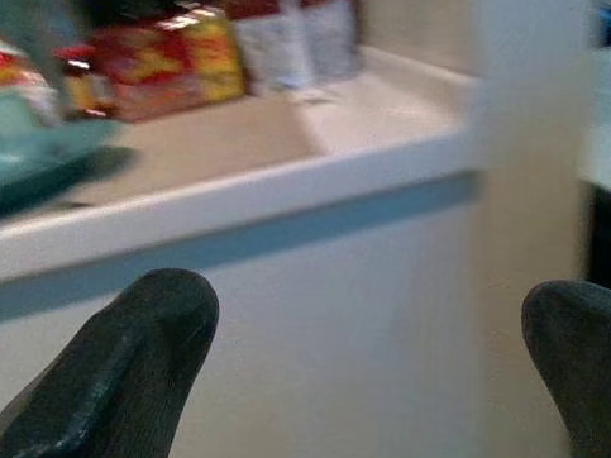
If you stretched a string from the surface at 504,124 straight to the surface at 237,256, how long would it be, in centimeters? Round it. 22
How far does the camera sit from the surface at 82,127, in centimeters? Round it. 54
How far apart, point to point, are the surface at 82,127 and the surface at 585,167, in centimeters? Round it. 47
What's the camera's distance to the surface at 504,124, in centimeters? Round it. 37
Tell me if the surface at 585,167 is nearer to the camera than 31 centimeters. No
Looking at this photo, what's the depth of the surface at 22,261, in centimeters? Round it. 37
How far does the surface at 215,167 lie from the point of view of this shot, in centimeters? Round it. 41
